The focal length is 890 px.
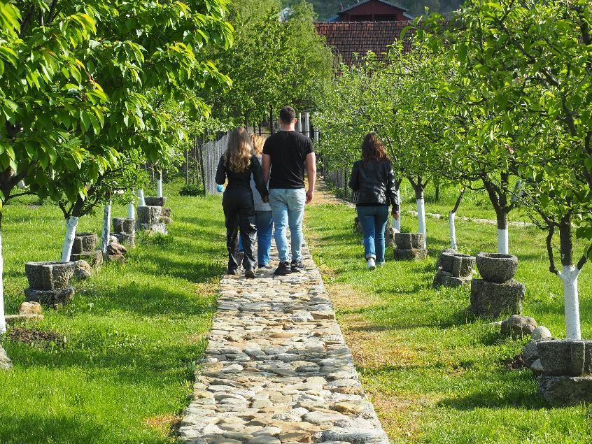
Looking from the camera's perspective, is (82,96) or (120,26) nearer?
(82,96)

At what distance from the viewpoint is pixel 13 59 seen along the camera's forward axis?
4.81m

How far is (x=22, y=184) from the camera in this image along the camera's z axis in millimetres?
30413

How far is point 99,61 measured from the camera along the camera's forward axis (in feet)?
21.6

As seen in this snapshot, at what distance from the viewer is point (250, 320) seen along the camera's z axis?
1047 centimetres

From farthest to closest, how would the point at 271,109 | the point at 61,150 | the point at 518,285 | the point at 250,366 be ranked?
the point at 271,109 > the point at 518,285 > the point at 250,366 > the point at 61,150

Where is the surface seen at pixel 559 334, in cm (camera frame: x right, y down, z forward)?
(276, 118, 923)

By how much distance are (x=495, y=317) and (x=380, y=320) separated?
143 cm

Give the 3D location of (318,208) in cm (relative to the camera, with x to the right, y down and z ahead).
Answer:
(76, -44, 2970)

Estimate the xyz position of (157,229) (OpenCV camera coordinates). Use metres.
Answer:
(-2.91, 0.16, 18.64)

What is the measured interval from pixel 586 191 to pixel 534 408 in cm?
199

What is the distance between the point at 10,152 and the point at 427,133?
972 cm

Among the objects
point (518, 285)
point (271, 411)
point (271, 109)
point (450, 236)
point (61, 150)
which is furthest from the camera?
point (271, 109)

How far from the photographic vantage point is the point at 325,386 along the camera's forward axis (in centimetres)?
771

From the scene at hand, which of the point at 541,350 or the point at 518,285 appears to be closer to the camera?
the point at 541,350

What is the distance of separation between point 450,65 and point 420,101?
191 centimetres

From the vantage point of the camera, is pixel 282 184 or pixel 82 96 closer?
pixel 82 96

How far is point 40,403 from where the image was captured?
675cm

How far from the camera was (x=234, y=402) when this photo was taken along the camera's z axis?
23.6 ft

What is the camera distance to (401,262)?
15.2 meters

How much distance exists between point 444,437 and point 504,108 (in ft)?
7.86

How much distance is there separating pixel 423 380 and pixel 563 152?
2.80 meters

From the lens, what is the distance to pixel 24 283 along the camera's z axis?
12.1m
